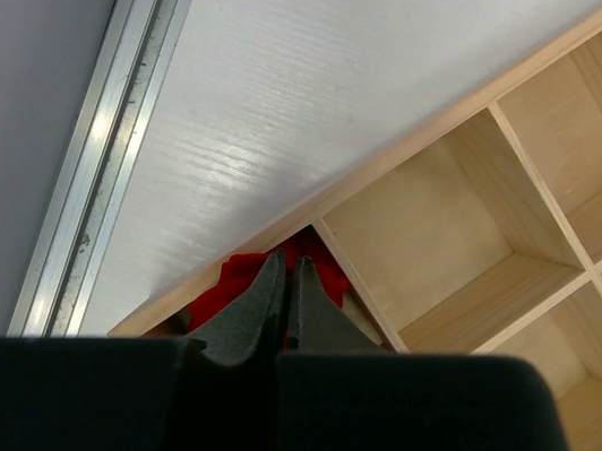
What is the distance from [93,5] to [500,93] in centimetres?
18.6

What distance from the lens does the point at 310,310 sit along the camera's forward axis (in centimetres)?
9.6

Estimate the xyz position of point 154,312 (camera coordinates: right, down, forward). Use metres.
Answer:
(-0.049, 0.029, 0.149)

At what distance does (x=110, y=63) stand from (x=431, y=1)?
0.16m

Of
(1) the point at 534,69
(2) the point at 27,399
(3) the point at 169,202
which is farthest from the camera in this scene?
(3) the point at 169,202

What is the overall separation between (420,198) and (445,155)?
0.02 m

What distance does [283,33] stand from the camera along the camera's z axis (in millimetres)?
196

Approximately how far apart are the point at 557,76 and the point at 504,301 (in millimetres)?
113

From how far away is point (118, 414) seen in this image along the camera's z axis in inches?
1.25

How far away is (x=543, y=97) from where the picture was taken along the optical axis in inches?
8.05

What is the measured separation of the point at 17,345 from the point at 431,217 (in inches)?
7.41

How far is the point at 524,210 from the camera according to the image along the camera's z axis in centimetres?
17.4

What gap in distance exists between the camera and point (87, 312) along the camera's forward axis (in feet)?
0.66

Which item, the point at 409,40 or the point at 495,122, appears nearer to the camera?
the point at 495,122

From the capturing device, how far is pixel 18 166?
0.638 ft

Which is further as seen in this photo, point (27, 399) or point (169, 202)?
point (169, 202)

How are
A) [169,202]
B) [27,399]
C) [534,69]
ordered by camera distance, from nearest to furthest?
[27,399]
[534,69]
[169,202]

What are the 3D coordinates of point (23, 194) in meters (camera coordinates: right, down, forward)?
(-0.127, -0.014, 0.203)

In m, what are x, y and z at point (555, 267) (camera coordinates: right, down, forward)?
(0.101, 0.017, 0.174)

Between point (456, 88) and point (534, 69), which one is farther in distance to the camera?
point (456, 88)

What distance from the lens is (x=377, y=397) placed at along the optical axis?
32 millimetres

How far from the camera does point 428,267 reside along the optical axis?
0.672 ft

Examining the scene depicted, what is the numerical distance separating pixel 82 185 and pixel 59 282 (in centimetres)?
4.7
